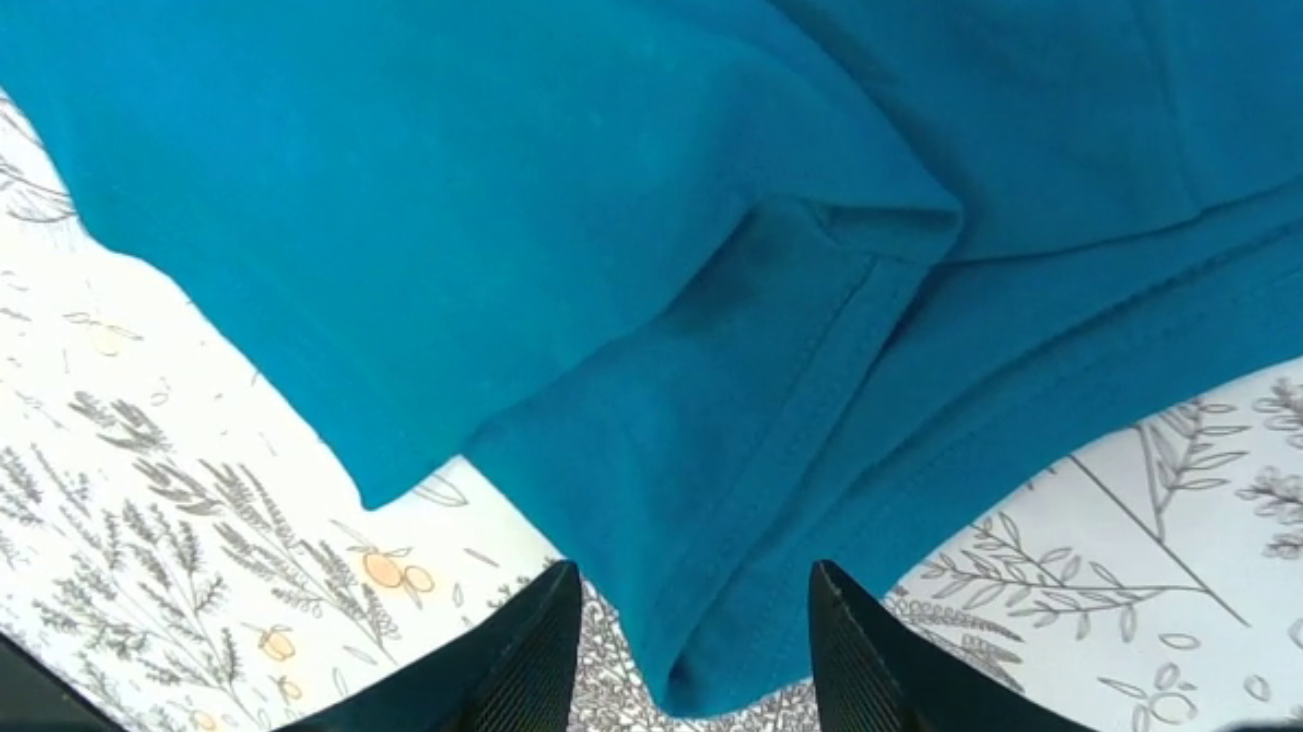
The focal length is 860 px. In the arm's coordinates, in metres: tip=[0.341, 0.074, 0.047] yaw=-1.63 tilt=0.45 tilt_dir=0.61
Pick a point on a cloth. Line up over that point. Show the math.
Cloth: at (783, 250)
Where the gripper would land: (730, 504)
Error right in the image ≈ 0.008 m
Error up in the image ≈ 0.051 m
Image right, in the arm's axes = (cos(yaw), sin(yaw)) = (cos(-1.63), sin(-1.63)) = (-0.059, -0.998)
Image up, in the arm's axes = (-sin(yaw), cos(yaw)) = (0.998, -0.059)
Move = error right * image right + error up * image up = 0.008 * (-0.059, -0.998) + 0.051 * (0.998, -0.059) = (0.050, -0.011) m
Target = tip + move = (0.341, 0.074) + (0.050, -0.011) = (0.391, 0.063) m
Length of the move = sqrt(0.050^2 + (-0.011)^2) = 0.051 m
Lined up before the move (within 0.02 m)? 0.051 >= 0.02, so no
